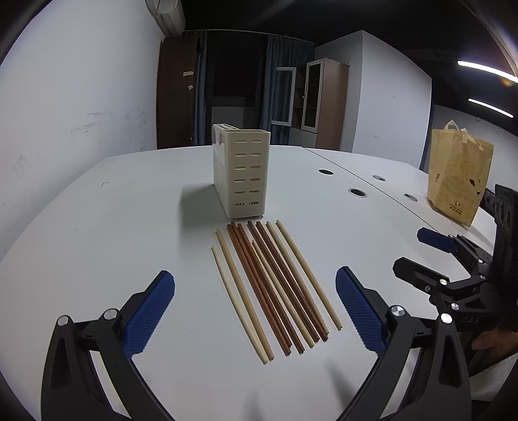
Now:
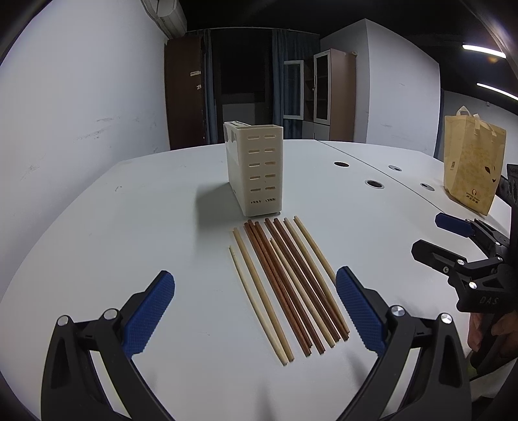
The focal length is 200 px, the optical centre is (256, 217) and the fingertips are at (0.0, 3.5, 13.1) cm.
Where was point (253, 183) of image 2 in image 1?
[237, 185]
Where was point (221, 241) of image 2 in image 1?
[204, 241]
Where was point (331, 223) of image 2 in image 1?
[312, 228]
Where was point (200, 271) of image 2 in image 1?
[183, 270]
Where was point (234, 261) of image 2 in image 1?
[216, 261]
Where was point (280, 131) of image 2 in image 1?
[268, 136]
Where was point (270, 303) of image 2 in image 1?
[251, 303]
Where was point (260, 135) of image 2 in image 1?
[247, 139]
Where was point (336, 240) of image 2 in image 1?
[317, 244]
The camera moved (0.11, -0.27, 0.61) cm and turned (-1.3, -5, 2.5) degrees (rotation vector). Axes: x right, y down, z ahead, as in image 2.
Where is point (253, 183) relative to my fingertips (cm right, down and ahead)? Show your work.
Same point in image 1: (237, 185)
Lens distortion: small
With the camera's turn undone = (237, 185) rotated by (1.3, 5, -2.5) degrees = (253, 181)
Parallax in y = 181 - 183 = -2 px, too small to triangulate
Depth ≈ 31.5 cm
Right of the camera = (x - centre x) · depth / focal length = (253 - 256) · 31.5 / 200 = -0.5 cm
Down from the camera = (y - centre y) · depth / focal length = (183 - 217) · 31.5 / 200 = -5.4 cm
Offset = (right, down, depth) - fingertips = (-0.5, -5.4, 31.5) - (0.0, 3.5, 13.1) = (-0.5, -8.9, 18.4) cm
Would the fingertips close on that exact spot? no
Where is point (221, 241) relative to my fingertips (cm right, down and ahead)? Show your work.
Same point in image 1: (204, 241)
Lens distortion: small
With the camera's turn undone = (204, 241) rotated by (1.3, 5, -2.5) degrees = (223, 238)
Parallax in y = 238 - 241 = -3 px, too small to triangulate
Depth ≈ 28.3 cm
Right of the camera = (x - centre x) · depth / focal length = (221 - 256) · 28.3 / 200 = -5.0 cm
Down from the camera = (y - centre y) · depth / focal length = (241 - 217) · 28.3 / 200 = 3.4 cm
Offset = (right, down, depth) - fingertips = (-5.0, 3.4, 28.3) - (0.0, 3.5, 13.1) = (-5.0, -0.1, 15.2) cm
Would the fingertips close on that exact spot? no
